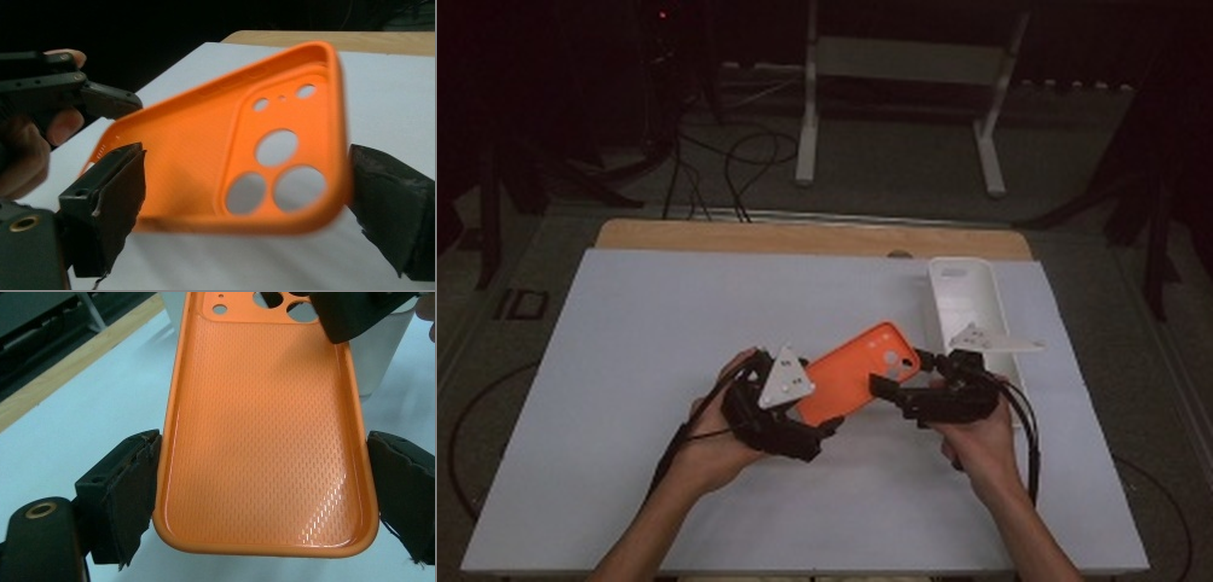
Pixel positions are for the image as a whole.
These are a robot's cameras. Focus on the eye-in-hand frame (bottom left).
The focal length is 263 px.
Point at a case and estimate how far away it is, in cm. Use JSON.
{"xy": [262, 431], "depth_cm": 10.2}
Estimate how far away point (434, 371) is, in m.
0.281
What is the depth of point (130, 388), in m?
0.329
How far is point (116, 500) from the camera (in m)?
0.064
